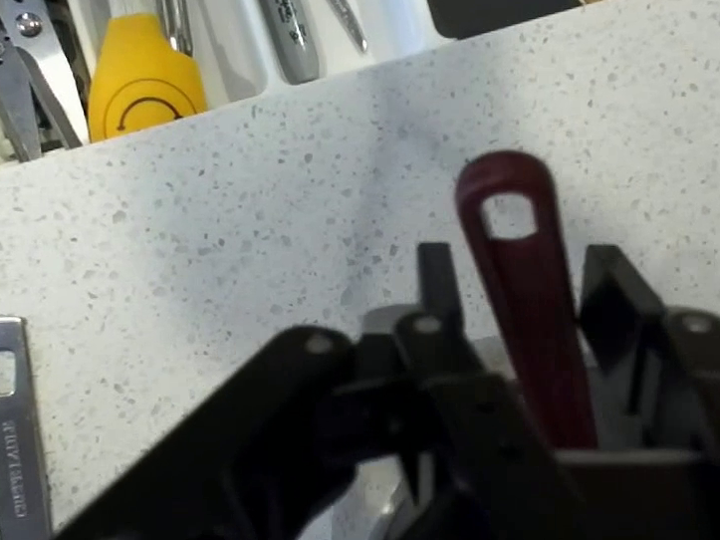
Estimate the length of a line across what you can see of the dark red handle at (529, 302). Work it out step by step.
Physical size ≈ 1.8 cm
Opposite edges: (493, 308), (572, 295)
Size in the image = sqrt((572 - 493)^2 + (308 - 295)^2) = 80 px
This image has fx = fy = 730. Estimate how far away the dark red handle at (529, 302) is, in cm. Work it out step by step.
Distance = focal length * physical size / size in the image = 730 * 1.8 / 80 = 16.4 cm
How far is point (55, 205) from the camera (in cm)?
28.3
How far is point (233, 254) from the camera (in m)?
0.29
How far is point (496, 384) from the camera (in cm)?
10.4
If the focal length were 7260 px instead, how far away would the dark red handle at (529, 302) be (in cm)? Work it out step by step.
Distance = focal length * physical size / size in the image = 7260 * 1.8 / 80 = 163.3 cm
